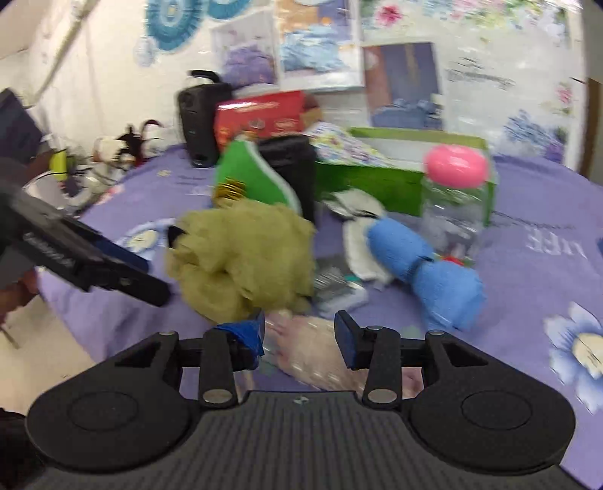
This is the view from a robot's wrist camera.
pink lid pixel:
(456, 166)
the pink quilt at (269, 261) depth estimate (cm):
No pink quilt in this image
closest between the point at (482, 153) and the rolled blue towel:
rolled blue towel
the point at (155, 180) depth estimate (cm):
67.6
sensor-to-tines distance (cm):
Tines not visible
